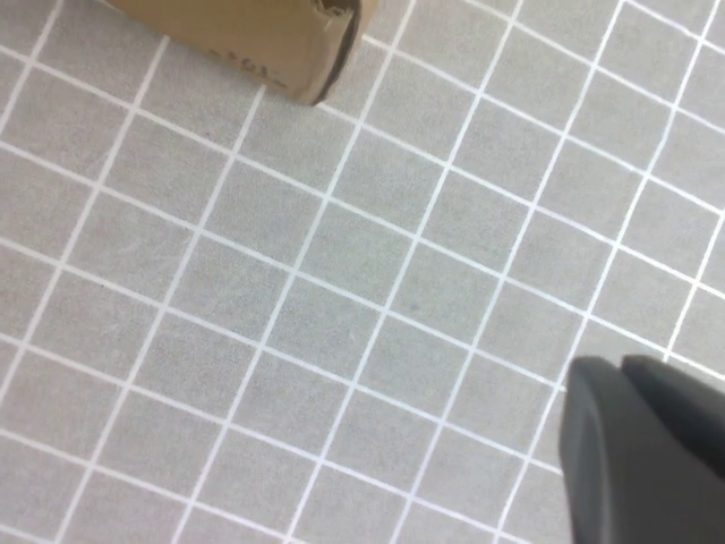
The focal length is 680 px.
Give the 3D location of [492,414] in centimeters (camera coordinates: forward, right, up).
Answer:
(33.8, 6.9, -6.6)

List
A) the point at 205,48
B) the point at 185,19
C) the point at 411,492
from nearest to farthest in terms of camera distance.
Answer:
the point at 185,19
the point at 205,48
the point at 411,492

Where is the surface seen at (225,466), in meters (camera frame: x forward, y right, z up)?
(0.319, -0.059, -0.087)

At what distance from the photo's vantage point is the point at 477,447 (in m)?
0.337

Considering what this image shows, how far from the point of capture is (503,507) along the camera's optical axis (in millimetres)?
339

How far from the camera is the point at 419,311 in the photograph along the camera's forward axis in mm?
333

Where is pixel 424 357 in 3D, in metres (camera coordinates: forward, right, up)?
(0.333, 0.035, -0.038)

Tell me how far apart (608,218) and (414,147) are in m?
0.106

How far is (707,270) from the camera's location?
0.356m

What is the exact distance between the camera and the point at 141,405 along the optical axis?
313mm

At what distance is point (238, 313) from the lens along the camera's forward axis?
32.0cm

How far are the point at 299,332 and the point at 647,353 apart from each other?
178mm

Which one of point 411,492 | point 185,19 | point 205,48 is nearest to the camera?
point 185,19

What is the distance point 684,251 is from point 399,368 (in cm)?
16.1

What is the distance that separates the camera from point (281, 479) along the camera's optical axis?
0.322 meters

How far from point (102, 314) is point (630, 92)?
28.0 cm

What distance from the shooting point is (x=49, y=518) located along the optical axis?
12.09 inches

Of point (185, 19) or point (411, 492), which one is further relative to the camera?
point (411, 492)

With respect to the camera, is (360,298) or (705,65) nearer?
(360,298)

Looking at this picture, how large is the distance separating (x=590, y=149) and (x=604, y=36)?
0.057 meters

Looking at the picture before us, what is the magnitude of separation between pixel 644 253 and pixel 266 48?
0.704 ft

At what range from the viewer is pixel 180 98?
12.43 inches
